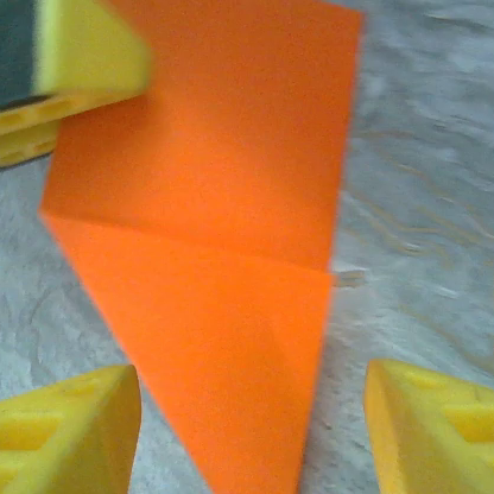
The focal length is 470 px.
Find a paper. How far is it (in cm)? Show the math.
Location: (223, 162)
Edges: (42, 203), (332, 249)
Span in the image = sqrt((332 - 42)^2 + (249 - 203)^2) = 294 px
True span ≈ 9.5 cm
Depth = focal length * true span / span in the image = 470 * 9.5 / 294 = 15.2 cm
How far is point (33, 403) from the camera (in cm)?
7.4
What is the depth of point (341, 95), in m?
0.169
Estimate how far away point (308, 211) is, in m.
0.158
